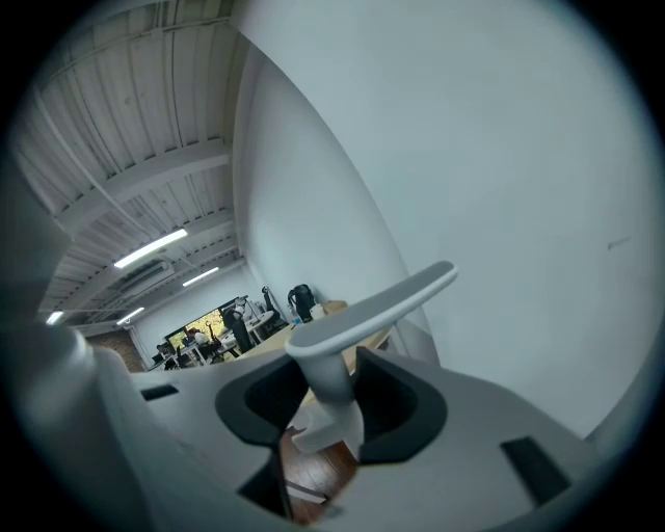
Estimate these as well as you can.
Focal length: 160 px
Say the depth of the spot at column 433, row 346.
25.1 inches.
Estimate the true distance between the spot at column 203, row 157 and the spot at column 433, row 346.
102.3 inches.
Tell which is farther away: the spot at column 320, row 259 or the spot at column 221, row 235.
The spot at column 221, row 235.
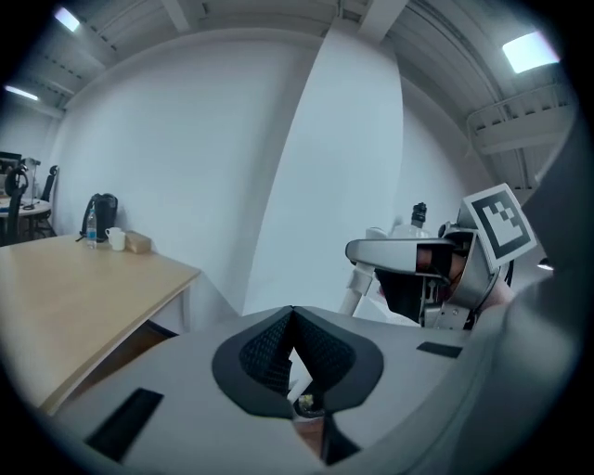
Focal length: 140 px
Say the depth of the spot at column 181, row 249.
28.3 inches.
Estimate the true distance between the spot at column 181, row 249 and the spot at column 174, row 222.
6.7 inches.
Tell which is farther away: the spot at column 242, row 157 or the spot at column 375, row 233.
The spot at column 242, row 157.
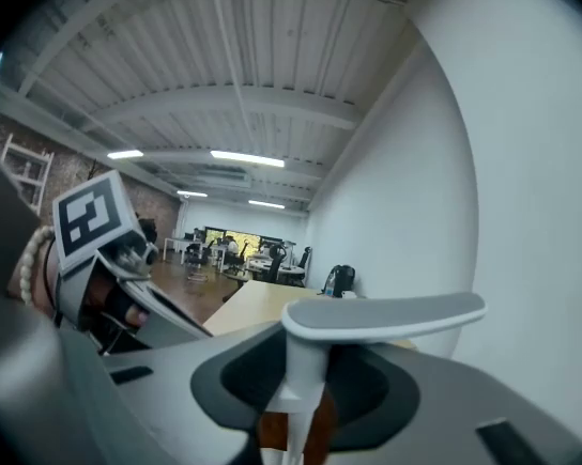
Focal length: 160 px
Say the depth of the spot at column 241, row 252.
191.4 inches.
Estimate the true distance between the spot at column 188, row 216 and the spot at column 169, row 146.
95.2 inches.
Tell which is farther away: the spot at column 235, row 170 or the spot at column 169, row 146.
The spot at column 235, row 170.
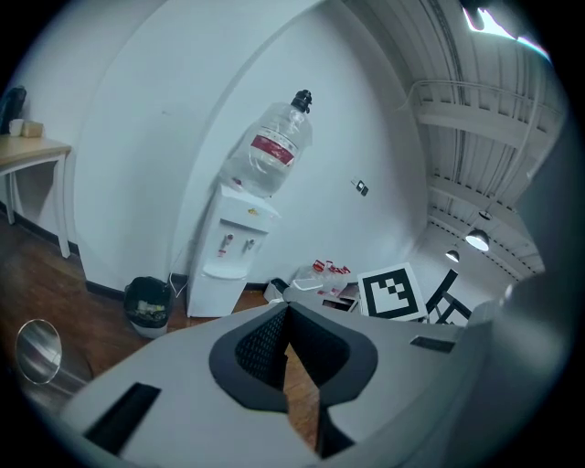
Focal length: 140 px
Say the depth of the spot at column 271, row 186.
25.5 inches.
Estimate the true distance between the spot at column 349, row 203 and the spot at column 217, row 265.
50.5 inches.
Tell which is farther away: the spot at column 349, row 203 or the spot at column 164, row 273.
The spot at column 349, row 203.
